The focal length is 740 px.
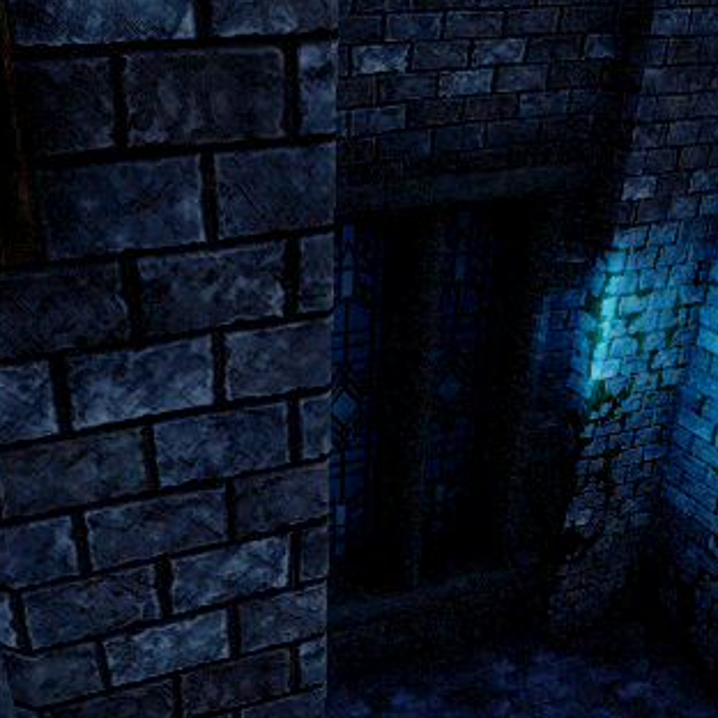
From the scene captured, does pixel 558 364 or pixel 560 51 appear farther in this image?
pixel 558 364

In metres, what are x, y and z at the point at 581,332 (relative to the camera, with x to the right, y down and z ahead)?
(1.77, -0.22, 6.49)

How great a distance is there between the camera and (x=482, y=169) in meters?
5.51

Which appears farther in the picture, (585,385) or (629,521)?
(629,521)

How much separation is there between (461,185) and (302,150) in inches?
160

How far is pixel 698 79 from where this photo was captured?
5.67 m

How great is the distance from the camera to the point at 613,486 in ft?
23.3

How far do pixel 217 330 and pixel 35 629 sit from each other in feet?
2.72

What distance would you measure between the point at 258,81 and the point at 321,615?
135 cm

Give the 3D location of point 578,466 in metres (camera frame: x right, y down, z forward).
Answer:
(1.85, 0.93, 6.84)

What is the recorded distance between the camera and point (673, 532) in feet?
24.6

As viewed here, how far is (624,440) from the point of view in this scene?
6.92 meters

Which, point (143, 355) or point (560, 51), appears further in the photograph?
point (560, 51)

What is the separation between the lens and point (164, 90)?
129 centimetres

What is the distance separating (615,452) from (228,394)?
592cm

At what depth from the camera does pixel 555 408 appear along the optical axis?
6826 millimetres

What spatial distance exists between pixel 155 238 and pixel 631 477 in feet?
21.4

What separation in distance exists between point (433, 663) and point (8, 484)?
6550mm

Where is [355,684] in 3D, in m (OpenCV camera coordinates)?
(-0.08, 3.02, 6.96)

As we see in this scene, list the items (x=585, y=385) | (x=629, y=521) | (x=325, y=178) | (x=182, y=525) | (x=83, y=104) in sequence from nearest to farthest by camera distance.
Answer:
1. (x=83, y=104)
2. (x=325, y=178)
3. (x=182, y=525)
4. (x=585, y=385)
5. (x=629, y=521)

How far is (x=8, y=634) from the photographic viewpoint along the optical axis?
1.62 m

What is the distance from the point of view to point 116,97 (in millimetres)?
1254

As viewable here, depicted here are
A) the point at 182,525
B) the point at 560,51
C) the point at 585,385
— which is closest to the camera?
the point at 182,525
